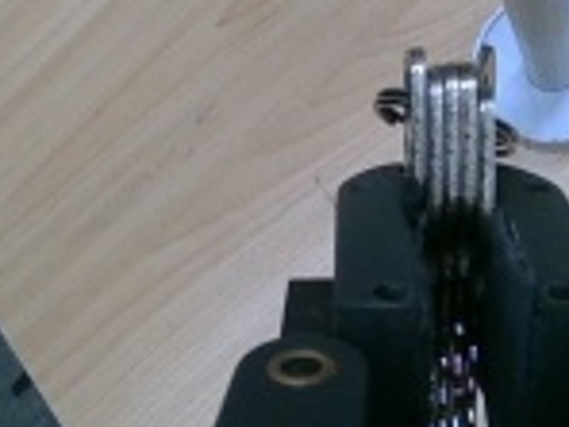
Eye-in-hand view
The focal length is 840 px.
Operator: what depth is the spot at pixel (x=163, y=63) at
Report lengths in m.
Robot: 0.360 metres
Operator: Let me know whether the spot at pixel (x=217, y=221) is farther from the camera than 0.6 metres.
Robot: No
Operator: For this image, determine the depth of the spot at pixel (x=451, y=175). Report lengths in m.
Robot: 0.099 metres
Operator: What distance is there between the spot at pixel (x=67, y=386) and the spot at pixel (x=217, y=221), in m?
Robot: 0.094 metres
